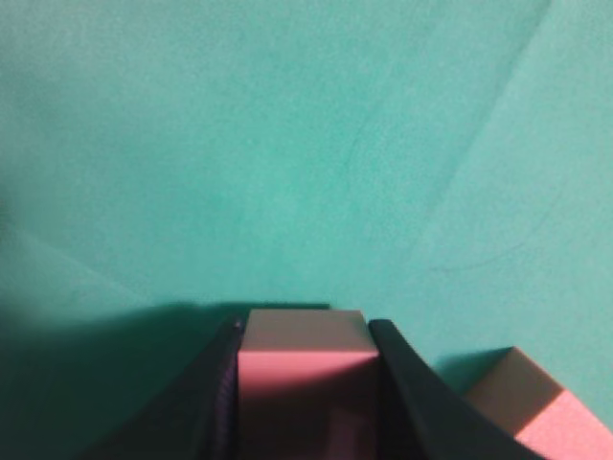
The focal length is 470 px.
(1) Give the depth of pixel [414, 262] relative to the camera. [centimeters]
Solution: 13.9 centimeters.
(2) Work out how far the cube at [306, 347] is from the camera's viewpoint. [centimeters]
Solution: 10.4 centimeters.
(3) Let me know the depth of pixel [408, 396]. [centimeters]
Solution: 8.3 centimeters.
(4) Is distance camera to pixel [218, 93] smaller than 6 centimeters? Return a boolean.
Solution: False
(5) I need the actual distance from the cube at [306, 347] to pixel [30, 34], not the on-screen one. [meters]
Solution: 0.121 meters.
